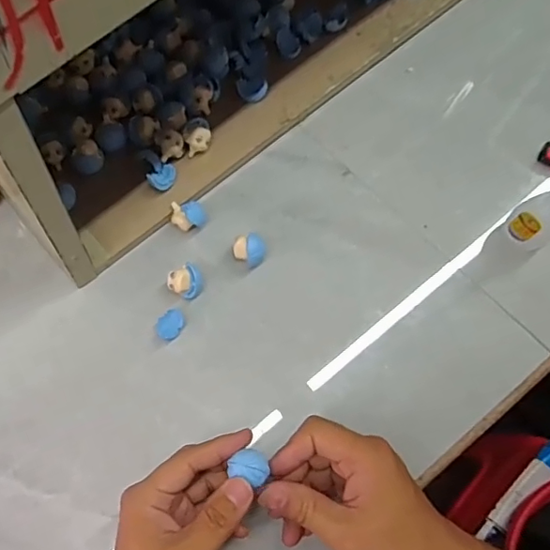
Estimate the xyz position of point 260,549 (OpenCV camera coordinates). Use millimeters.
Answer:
(-11, 207, 377)

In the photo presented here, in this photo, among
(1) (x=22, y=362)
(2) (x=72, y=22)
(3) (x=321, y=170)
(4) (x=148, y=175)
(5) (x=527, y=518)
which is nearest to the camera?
(2) (x=72, y=22)

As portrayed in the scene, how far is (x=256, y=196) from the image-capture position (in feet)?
1.613

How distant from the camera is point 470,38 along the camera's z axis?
0.558m

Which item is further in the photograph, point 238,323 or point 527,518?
point 527,518

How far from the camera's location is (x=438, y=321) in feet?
1.497

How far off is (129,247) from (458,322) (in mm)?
278

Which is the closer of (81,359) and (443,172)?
(81,359)

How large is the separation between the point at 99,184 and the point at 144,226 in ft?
0.179

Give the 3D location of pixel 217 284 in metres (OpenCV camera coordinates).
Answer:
(-0.052, 0.011, 0.451)

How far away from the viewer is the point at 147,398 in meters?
0.403

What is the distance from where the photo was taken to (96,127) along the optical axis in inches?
18.65

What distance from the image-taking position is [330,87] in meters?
0.527

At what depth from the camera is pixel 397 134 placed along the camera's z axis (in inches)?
20.83

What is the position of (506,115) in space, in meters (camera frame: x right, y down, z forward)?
(0.201, -0.137, 0.558)

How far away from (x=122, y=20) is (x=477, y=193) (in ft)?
1.093

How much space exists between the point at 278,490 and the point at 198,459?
0.182 ft

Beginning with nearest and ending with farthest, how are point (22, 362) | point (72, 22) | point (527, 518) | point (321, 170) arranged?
point (72, 22) < point (22, 362) < point (321, 170) < point (527, 518)

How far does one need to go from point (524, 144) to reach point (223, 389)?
0.345 meters

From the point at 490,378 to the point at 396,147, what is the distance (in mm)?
217

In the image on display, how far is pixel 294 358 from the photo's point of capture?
43.4 centimetres

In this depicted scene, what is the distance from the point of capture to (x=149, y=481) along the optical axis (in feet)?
1.056

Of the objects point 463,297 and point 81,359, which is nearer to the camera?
point 81,359
